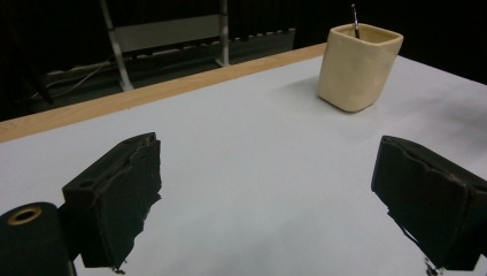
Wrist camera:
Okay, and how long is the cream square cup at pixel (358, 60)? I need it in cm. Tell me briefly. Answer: Somewhere around 14.0 cm.
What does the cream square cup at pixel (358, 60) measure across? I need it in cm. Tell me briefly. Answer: Roughly 9.8 cm.
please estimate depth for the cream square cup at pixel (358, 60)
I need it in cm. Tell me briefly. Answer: Somewhere near 34.0 cm.
